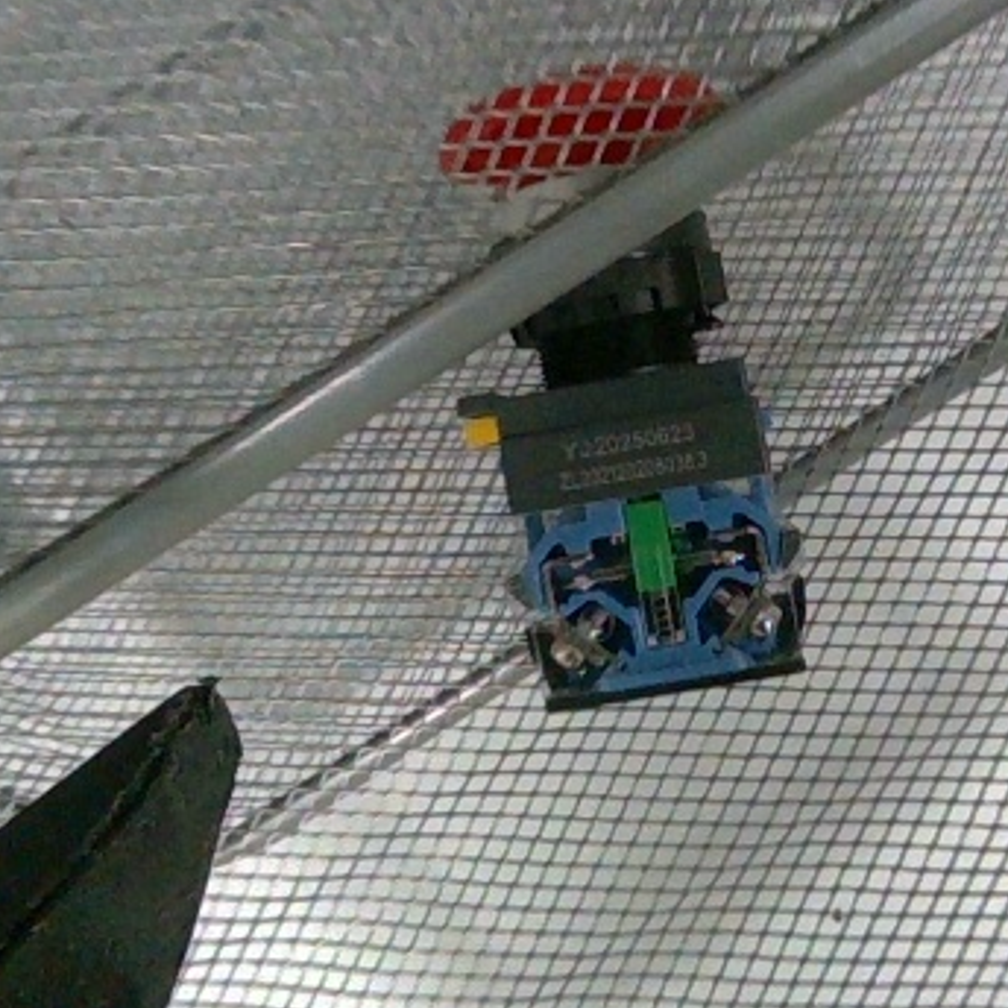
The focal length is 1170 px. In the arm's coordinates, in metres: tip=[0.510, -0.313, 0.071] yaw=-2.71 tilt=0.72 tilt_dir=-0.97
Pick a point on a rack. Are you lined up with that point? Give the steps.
Rack: at (525, 297)
Going straight down, the gripper lands at: (699, 689)
Error right in the picture: about -0.015 m
Error up in the picture: about 0.038 m
Picture right, in the arm's axes = (cos(yaw), sin(yaw)) = (cos(-2.71), sin(-2.71)) = (-0.908, -0.418)
Picture up, in the arm's axes = (-sin(yaw), cos(yaw)) = (0.418, -0.908)
Move = error right * picture right + error up * picture up = -0.015 * (-0.908, -0.418) + 0.038 * (0.418, -0.908) = (0.030, -0.028) m
New position = tip + move = (0.510, -0.313) + (0.030, -0.028) = (0.540, -0.341) m
Distance to move = sqrt(0.030^2 + (-0.028)^2) = 0.041 m
Lined up (within 0.02 m)? 0.041 >= 0.02, so no
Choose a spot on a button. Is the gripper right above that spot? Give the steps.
Button: at (631, 464)
Going straight down, the gripper lands at: (699, 689)
Error right in the picture: about -0.008 m
Error up in the picture: about 0.028 m
Picture right, in the arm's axes = (cos(yaw), sin(yaw)) = (cos(-2.71), sin(-2.71)) = (-0.908, -0.418)
Picture up, in the arm's axes = (-sin(yaw), cos(yaw)) = (0.418, -0.908)
Move = error right * picture right + error up * picture up = -0.008 * (-0.908, -0.418) + 0.028 * (0.418, -0.908) = (0.019, -0.022) m
New position = tip + move = (0.510, -0.313) + (0.019, -0.022) = (0.529, -0.335) m
Distance to move = sqrt(0.019^2 + (-0.022)^2) = 0.029 m
Lined up (within 0.02 m)? 0.029 >= 0.02, so no
